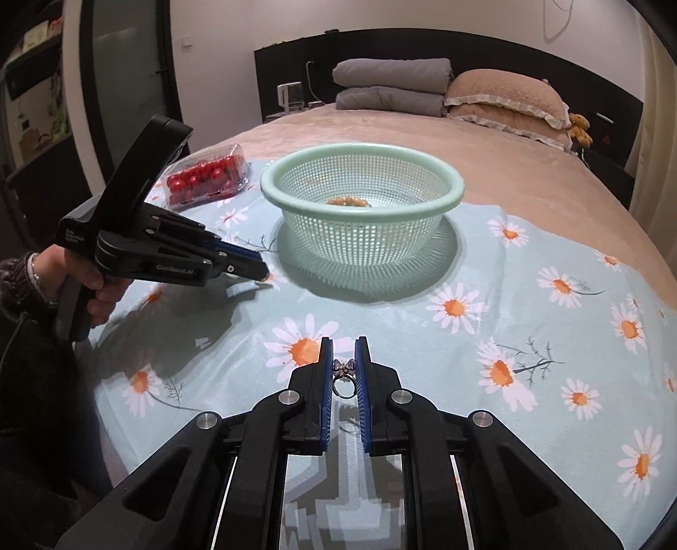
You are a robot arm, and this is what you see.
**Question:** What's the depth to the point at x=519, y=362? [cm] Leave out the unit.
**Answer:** 17

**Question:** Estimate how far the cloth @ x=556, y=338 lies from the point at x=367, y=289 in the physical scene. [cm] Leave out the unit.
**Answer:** 18

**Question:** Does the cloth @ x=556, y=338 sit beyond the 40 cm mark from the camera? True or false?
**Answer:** false

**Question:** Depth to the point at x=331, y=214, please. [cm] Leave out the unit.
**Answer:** 19

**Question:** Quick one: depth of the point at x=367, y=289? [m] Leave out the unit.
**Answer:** 0.24

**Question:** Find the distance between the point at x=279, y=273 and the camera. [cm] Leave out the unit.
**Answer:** 26

